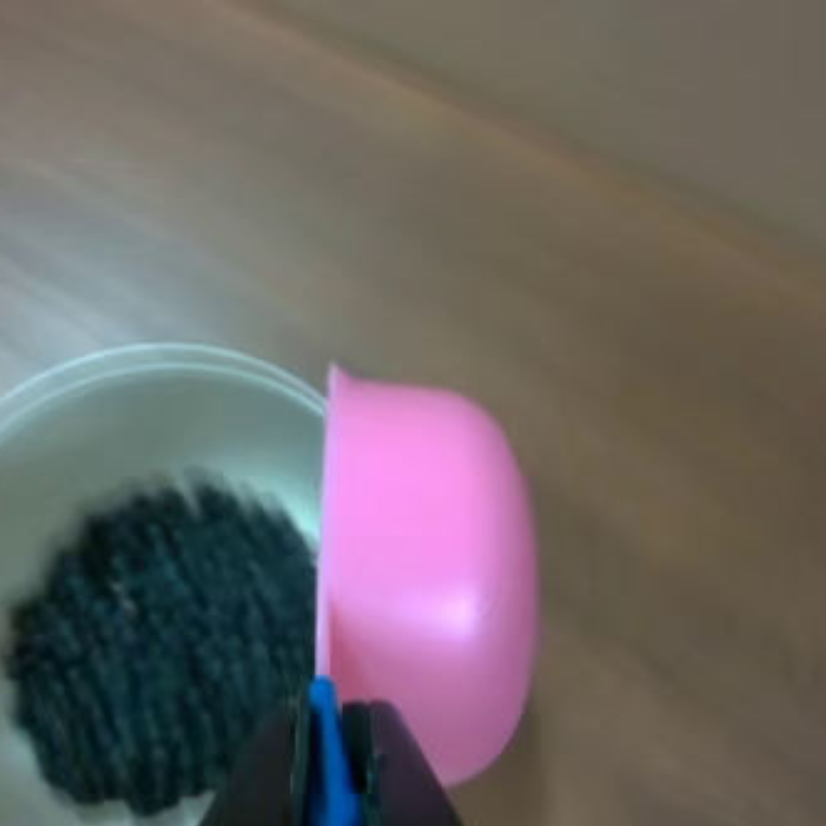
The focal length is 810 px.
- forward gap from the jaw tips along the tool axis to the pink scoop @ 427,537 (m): 0.033
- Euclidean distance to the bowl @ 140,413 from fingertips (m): 0.226
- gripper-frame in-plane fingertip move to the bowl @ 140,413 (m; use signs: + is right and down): (-0.075, 0.044)
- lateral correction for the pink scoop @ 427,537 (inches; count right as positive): 0.6
